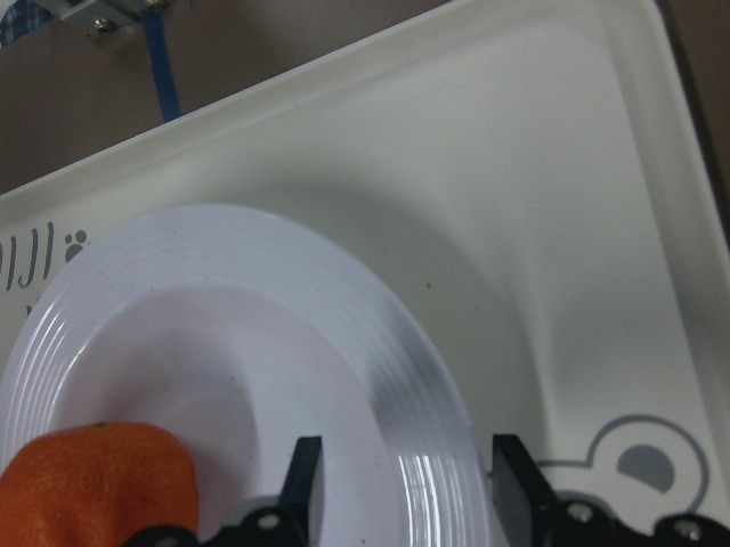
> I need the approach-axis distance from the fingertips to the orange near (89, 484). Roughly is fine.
2 centimetres.
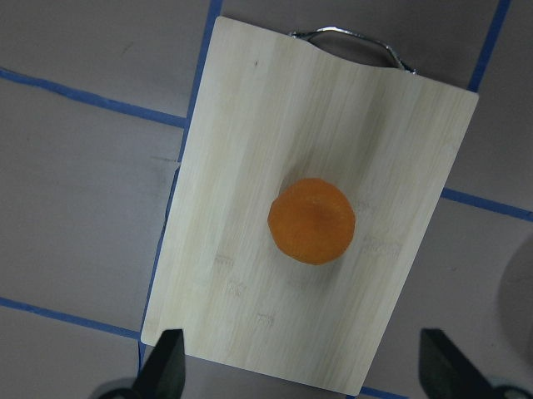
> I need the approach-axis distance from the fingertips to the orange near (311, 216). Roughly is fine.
14 centimetres.
